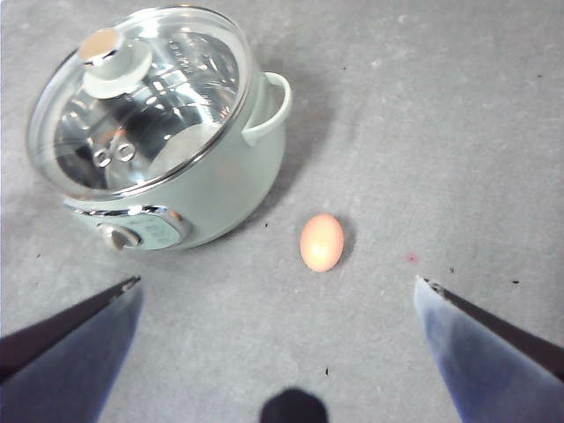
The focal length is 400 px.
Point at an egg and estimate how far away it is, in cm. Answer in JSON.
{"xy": [322, 241], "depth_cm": 37.8}
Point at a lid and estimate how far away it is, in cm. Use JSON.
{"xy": [152, 88], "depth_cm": 45.3}
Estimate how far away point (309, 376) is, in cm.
36.0
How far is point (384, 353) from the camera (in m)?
0.353
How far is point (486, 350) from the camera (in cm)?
9.7
